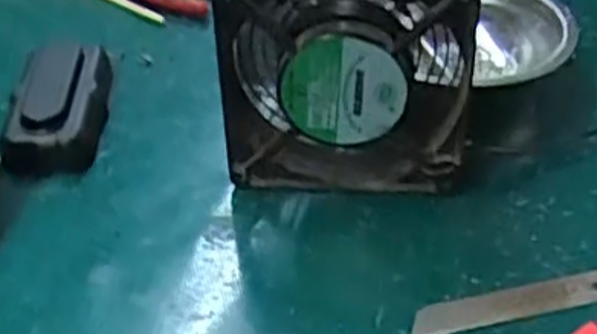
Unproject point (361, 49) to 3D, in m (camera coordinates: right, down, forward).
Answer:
(0.028, -0.053, 0.410)

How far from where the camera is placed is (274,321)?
0.401 metres

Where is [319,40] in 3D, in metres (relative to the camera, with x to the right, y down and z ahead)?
(0.010, -0.058, 0.414)

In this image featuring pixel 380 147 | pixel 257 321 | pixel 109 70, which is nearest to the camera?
pixel 257 321

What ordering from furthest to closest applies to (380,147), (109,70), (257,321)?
(109,70) > (380,147) > (257,321)

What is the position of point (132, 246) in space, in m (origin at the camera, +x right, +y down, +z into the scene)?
(-0.081, 0.039, 0.435)

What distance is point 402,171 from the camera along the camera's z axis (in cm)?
45.4

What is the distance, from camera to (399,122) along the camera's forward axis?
44.1cm

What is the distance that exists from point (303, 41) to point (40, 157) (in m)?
0.164

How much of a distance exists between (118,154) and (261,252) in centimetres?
11.6

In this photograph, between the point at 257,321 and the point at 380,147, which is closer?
the point at 257,321

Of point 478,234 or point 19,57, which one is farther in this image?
point 19,57

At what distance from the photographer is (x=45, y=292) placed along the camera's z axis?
0.410 meters

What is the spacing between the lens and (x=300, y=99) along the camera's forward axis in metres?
0.430

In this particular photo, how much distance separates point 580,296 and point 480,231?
58mm

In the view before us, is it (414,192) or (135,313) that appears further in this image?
(414,192)

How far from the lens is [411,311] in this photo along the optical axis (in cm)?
40.0

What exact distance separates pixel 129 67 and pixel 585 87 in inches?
10.83

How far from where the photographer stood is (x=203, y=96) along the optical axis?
530 millimetres

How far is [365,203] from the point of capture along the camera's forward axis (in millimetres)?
457

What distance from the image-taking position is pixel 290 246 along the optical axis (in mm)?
438

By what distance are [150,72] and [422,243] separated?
0.220 meters

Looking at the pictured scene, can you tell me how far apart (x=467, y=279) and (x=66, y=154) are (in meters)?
0.222
